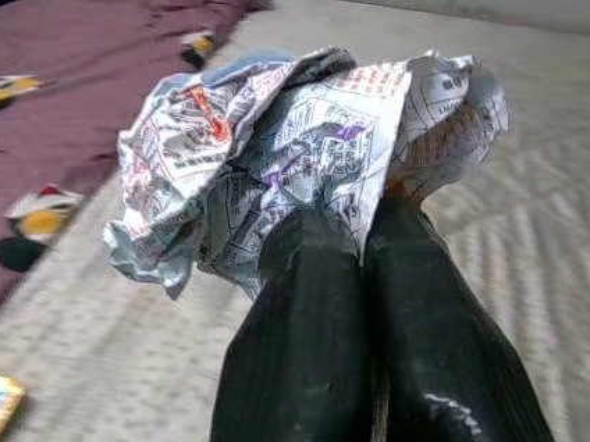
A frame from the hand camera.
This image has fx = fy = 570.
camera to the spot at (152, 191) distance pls Close to 115 mm.
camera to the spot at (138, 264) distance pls Close to 125 mm.
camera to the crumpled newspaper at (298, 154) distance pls Close to 108 mm.
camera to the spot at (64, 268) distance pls Close to 610 mm.
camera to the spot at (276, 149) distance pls Close to 113 mm.
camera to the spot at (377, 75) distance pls Close to 109 mm.
